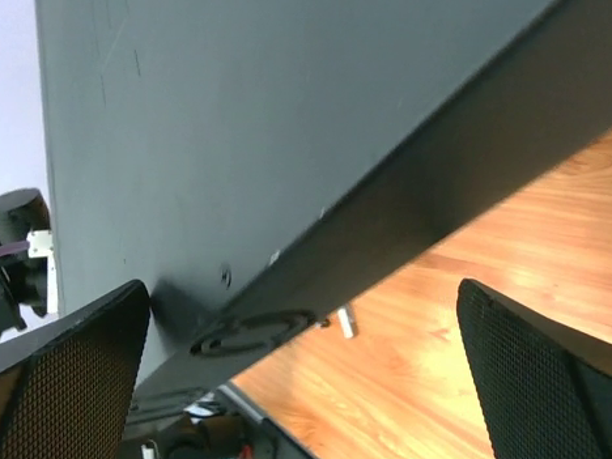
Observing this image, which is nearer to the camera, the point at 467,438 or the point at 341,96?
the point at 341,96

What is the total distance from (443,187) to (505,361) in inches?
2.02

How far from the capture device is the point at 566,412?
8.9 centimetres

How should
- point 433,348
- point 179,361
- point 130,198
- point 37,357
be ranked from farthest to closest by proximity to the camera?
1. point 433,348
2. point 130,198
3. point 179,361
4. point 37,357

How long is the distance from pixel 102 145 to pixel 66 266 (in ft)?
0.262

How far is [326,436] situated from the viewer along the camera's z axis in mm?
595

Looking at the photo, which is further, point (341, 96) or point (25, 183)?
point (25, 183)

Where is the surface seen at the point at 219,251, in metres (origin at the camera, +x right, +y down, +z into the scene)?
(-0.020, 0.005, 0.117)

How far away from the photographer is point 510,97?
6.9 cm

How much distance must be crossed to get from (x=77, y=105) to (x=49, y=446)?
189 mm

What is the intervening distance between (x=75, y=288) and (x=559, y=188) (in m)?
0.326

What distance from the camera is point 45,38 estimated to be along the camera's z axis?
32.6 centimetres

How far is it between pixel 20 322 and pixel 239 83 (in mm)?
481

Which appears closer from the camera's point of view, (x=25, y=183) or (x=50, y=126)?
(x=50, y=126)

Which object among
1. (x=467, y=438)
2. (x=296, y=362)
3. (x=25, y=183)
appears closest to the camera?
(x=467, y=438)

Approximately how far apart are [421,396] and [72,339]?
1.392 ft

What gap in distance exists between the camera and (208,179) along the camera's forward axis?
123 millimetres

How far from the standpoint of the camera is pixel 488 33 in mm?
61

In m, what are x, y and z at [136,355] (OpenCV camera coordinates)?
(-0.046, 0.035, 0.139)

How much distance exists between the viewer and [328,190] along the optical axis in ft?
0.280

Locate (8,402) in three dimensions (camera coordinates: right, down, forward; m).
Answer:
(-0.047, 0.027, 0.080)

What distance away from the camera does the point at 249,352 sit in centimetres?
16.1

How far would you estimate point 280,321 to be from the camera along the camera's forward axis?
5.44 inches
